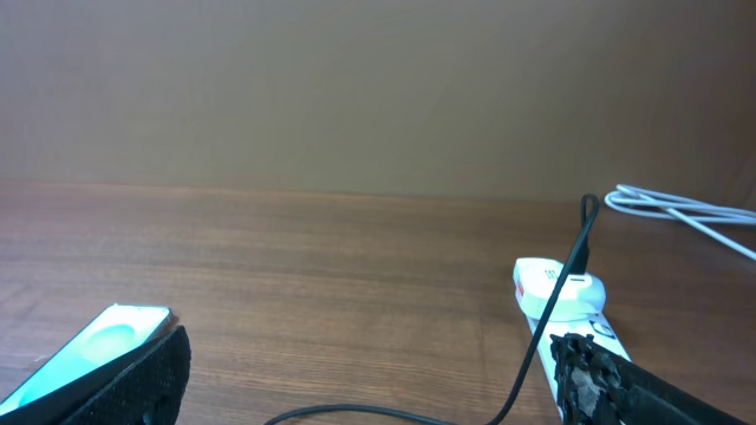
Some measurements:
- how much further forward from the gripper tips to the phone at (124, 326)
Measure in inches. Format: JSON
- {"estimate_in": 7.7}
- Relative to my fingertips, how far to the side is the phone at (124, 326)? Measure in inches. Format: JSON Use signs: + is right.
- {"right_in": -9.0}
